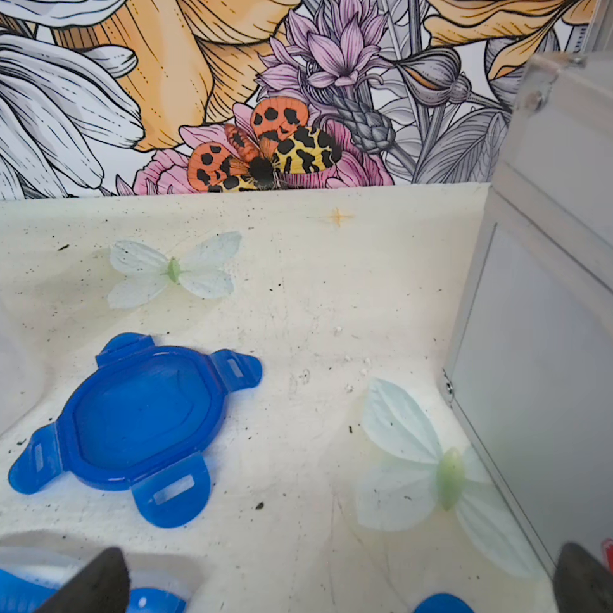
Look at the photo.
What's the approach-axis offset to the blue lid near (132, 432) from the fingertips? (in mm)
111 mm
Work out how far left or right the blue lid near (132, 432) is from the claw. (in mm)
109 mm to the left
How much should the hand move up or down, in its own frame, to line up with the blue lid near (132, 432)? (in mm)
60 mm down
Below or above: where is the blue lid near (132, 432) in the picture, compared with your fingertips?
above
